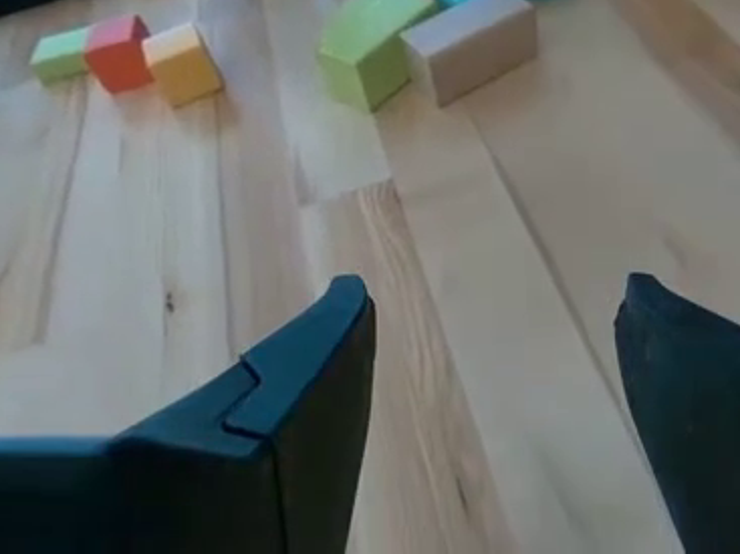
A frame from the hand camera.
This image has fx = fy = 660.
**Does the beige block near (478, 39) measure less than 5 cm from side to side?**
Yep

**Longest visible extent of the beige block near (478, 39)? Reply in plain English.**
Roughly 6.5 cm.

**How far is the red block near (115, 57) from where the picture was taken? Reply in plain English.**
I'd estimate 36.6 cm.

